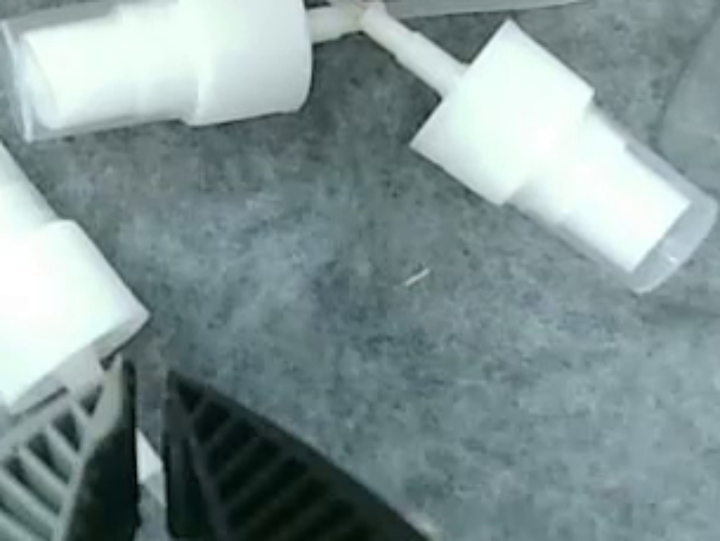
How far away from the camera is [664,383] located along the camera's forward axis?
16.0cm

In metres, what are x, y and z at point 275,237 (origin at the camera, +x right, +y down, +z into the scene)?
(-0.012, -0.005, 0.150)

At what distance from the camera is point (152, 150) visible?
15.0 cm

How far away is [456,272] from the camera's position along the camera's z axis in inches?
6.08

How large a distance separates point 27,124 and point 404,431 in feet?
0.224

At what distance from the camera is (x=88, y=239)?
0.144 metres

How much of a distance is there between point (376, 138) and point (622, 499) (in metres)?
0.062

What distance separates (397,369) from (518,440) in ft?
0.065

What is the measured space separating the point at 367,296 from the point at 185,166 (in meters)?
0.032

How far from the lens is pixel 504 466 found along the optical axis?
0.151 m

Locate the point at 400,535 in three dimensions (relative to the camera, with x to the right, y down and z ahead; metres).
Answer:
(0.004, 0.025, 0.101)

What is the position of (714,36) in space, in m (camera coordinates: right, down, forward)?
(0.054, -0.036, 0.171)

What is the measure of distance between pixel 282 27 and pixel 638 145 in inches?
2.14

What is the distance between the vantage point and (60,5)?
151mm

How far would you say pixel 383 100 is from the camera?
159mm

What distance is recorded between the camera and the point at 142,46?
14.6 cm

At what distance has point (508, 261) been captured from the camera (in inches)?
6.18

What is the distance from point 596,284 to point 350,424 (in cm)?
4.2
